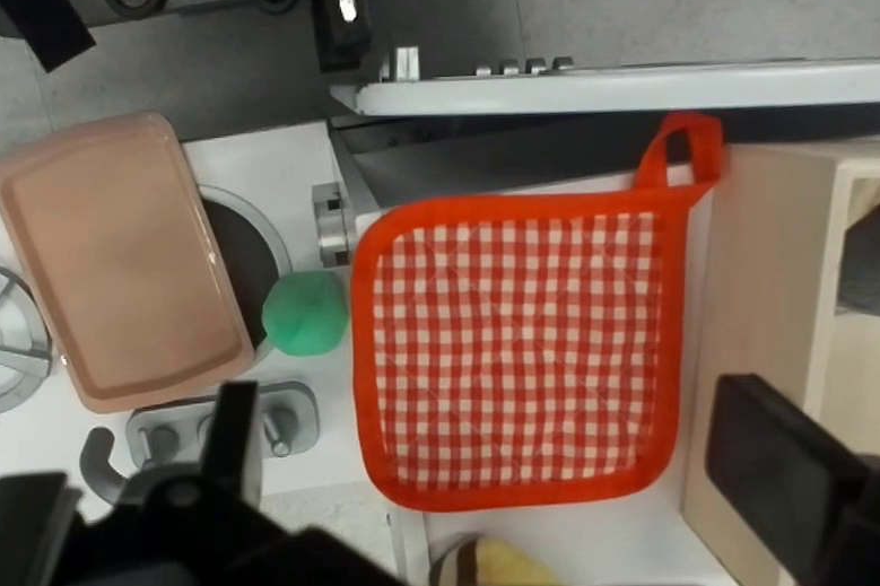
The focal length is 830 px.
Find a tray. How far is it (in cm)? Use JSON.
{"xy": [121, 260], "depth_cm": 64.5}
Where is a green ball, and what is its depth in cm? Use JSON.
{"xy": [305, 313], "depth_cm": 60.6}
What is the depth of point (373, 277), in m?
0.262
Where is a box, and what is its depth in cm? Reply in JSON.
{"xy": [766, 288], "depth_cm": 23.2}
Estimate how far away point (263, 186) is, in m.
0.636
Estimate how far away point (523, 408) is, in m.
0.275
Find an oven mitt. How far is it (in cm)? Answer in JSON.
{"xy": [520, 350], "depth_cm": 27.4}
